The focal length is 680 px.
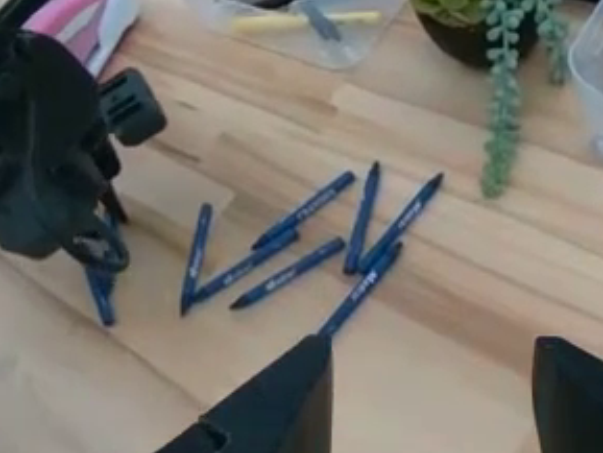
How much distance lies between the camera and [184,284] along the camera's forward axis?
19.10 inches

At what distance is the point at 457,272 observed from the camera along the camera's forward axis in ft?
1.37

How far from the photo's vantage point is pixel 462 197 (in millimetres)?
444

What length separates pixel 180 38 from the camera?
636mm

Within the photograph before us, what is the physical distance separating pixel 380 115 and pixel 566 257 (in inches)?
7.05

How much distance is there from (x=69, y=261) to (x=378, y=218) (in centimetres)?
24.7

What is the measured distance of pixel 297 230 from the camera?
47.9 cm

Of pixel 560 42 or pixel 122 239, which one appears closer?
pixel 560 42

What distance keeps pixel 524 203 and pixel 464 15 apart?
0.13 metres

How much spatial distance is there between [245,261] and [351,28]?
209 millimetres

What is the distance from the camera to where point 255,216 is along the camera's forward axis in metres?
0.50

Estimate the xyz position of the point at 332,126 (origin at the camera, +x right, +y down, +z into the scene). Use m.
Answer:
(0.025, -0.075, 0.517)

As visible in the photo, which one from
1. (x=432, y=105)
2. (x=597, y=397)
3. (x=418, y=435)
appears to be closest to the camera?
(x=597, y=397)

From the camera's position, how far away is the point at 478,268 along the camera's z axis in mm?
413

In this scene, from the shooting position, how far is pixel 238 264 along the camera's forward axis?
47.7 cm

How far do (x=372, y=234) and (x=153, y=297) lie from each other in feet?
0.54

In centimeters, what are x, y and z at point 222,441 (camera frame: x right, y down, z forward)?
(-0.8, 2.2, 7.0)

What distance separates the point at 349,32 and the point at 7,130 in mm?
288

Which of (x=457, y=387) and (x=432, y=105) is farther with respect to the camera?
(x=432, y=105)

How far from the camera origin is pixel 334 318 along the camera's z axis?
429 mm

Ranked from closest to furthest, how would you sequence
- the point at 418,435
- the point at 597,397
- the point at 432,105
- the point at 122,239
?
the point at 597,397, the point at 418,435, the point at 432,105, the point at 122,239

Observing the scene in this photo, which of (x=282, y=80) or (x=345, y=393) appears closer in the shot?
(x=345, y=393)

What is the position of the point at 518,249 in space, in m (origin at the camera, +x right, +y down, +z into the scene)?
(0.135, 0.014, 0.410)
